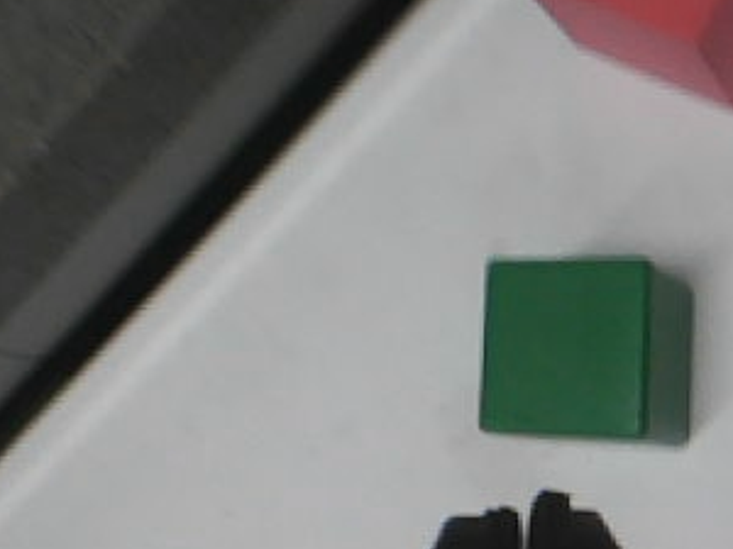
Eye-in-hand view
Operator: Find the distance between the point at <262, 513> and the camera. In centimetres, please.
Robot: 42.3 centimetres
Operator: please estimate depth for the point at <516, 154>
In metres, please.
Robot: 0.394 metres
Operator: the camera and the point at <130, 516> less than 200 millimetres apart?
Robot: nope
